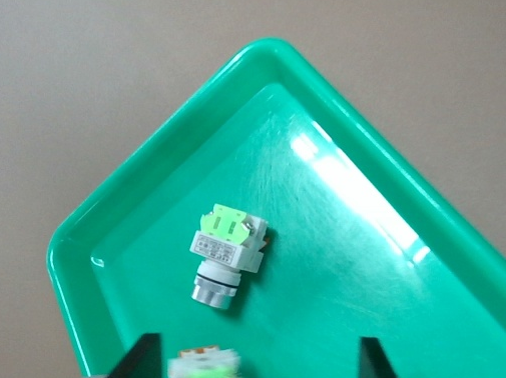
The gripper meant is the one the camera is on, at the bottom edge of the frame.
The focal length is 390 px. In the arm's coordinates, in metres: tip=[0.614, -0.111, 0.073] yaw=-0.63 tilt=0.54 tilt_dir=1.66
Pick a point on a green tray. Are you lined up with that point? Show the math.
Green tray: pixel (442, 303)
Where the gripper would land: (313, 356)
Error right in the picture ≈ 0.075 m
Error up in the picture ≈ 0.026 m
Picture right, in the arm's axes = (cos(yaw), sin(yaw)) = (cos(-0.63), sin(-0.63)) = (0.808, -0.589)
Picture up, in the arm's axes = (-sin(yaw), cos(yaw)) = (0.589, 0.808)
Move = error right × picture right + error up × picture up = 0.075 × (0.808, -0.589) + 0.026 × (0.589, 0.808) = (0.076, -0.023) m
New position = tip + move = (0.614, -0.111) + (0.076, -0.023) = (0.690, -0.134) m
Length of the move = √(0.076² + (-0.023)²) = 0.079 m
Lined up (within 0.02 m)? 0.079 ≥ 0.02, so no
